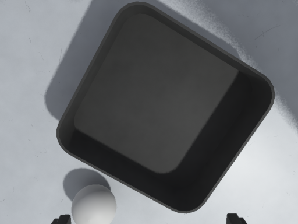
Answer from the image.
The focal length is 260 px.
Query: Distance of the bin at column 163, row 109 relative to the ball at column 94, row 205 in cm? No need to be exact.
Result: 17 centimeters
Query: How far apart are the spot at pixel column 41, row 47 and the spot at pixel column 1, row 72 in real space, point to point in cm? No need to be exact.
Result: 7 centimeters
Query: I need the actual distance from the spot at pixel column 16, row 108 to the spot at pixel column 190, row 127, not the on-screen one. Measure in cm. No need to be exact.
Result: 27 centimeters
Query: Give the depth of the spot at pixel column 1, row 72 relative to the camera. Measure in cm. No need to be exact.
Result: 39 centimeters
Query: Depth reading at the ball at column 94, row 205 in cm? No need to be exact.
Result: 37 centimeters
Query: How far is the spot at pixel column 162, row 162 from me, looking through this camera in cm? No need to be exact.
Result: 41 centimeters
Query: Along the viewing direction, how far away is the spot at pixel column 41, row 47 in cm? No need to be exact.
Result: 38 centimeters
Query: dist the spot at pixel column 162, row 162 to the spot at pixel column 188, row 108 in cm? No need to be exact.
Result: 9 centimeters
